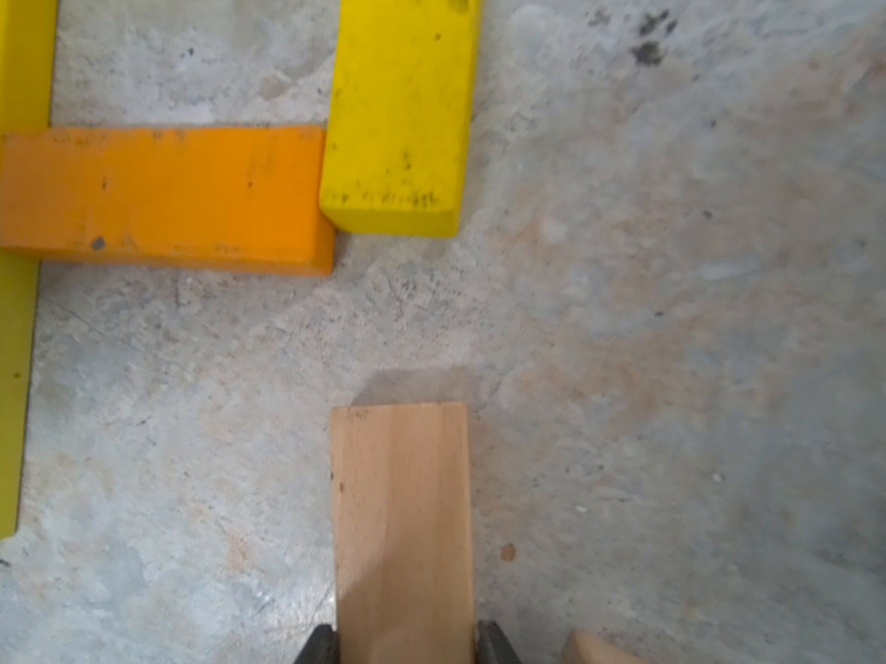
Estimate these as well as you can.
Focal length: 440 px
Q1. distance gripper fingertips→the tan block @ (402, 518)?
A1. Approx. 0.026 m

